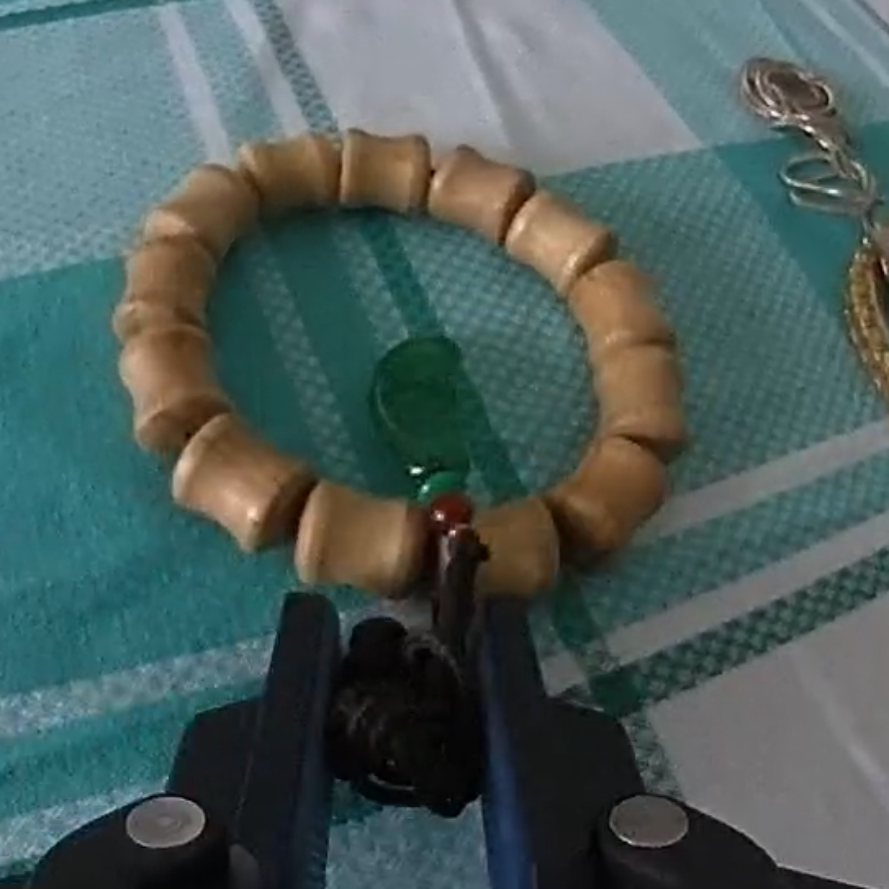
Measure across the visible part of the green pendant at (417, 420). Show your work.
Actual span ≈ 1.6 cm
Edge pixels: (380, 432), (476, 402)
Apparent span = √((476 - 380)² + (432 - 402)²) = 101 px
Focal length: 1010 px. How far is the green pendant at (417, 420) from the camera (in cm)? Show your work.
Depth = focal length · actual span / apparent span = 1010 · 1.6 / 101 = 16.0 cm
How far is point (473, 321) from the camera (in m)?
0.166
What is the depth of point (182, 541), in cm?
13.5
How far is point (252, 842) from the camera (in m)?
0.079
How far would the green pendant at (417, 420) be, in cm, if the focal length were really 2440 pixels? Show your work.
Depth = focal length · actual span / apparent span = 2440 · 1.6 / 101 = 38.7 cm
